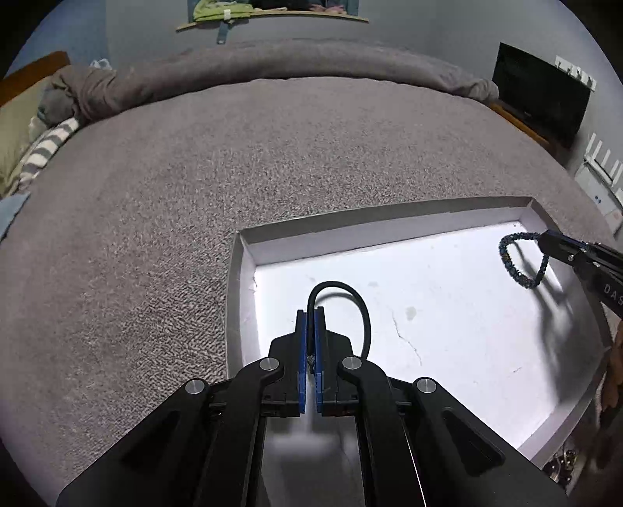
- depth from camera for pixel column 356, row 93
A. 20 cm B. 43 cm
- B. 43 cm
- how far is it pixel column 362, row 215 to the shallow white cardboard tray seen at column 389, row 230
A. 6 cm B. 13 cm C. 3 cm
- C. 3 cm
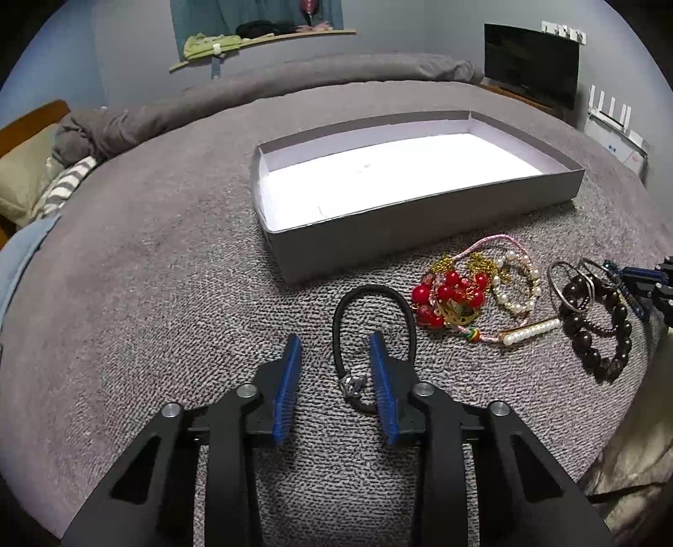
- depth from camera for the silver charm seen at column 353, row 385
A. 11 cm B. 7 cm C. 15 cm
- A. 11 cm
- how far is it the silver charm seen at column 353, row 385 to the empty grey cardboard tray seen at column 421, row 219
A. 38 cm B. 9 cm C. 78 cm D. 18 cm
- B. 9 cm
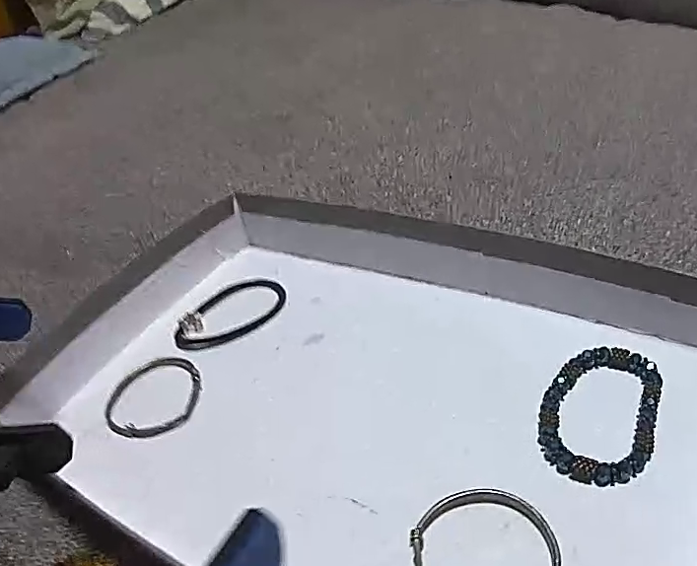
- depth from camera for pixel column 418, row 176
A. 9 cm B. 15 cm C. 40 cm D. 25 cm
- C. 40 cm
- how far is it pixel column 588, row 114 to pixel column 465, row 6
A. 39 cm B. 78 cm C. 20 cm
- A. 39 cm
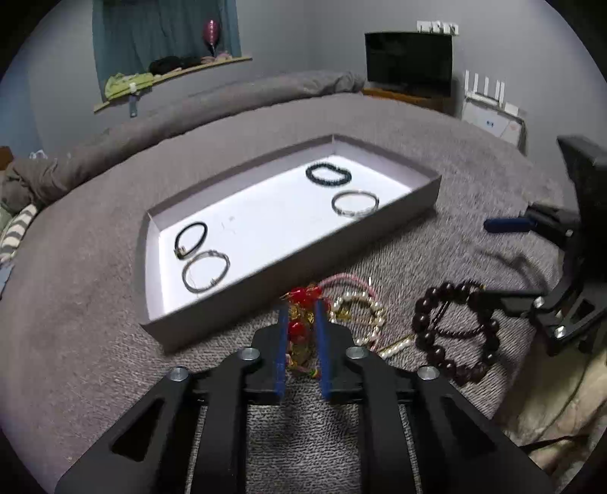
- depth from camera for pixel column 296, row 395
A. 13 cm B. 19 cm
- A. 13 cm
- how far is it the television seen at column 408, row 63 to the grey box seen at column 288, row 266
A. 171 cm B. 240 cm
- A. 171 cm
